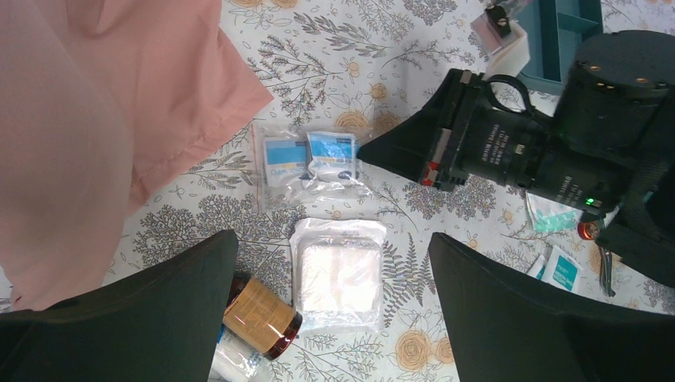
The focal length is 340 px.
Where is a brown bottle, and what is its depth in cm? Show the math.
Location: (266, 322)
Edge pixels: (240, 337), (274, 294)
Size in pixels = √((274 − 240)² + (337 − 294)²) = 55 px
True size ≈ 4.2 cm
Distance from the camera = focal length × true size / size in pixels = 340 × 4.2 / 55 = 26.0 cm
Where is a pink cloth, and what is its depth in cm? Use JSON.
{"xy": [132, 91], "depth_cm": 28.0}
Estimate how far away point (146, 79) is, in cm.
29.6
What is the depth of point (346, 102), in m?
0.366
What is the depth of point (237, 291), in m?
0.269
